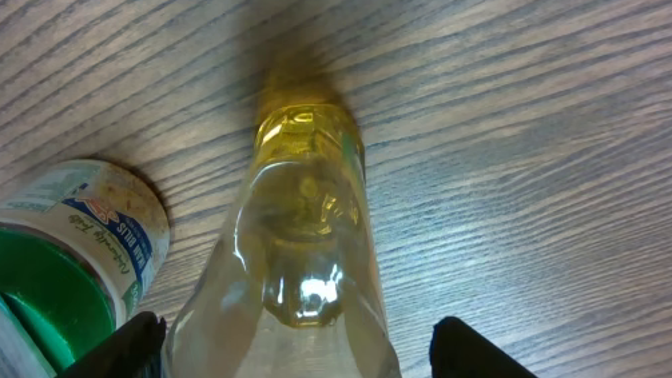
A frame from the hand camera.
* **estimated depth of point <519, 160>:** 18.9cm
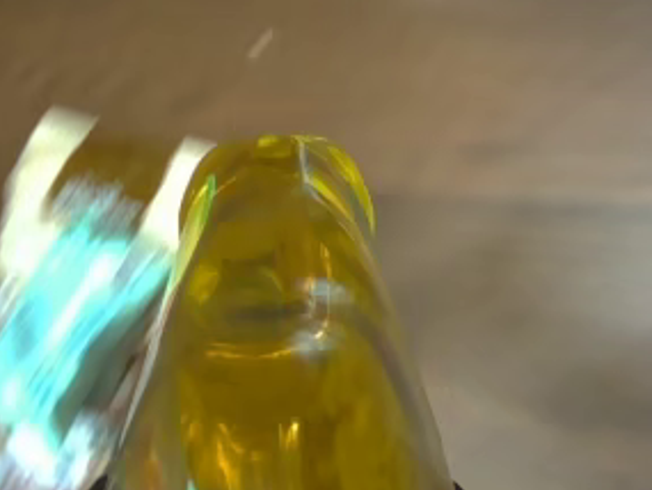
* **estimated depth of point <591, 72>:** 35.8cm
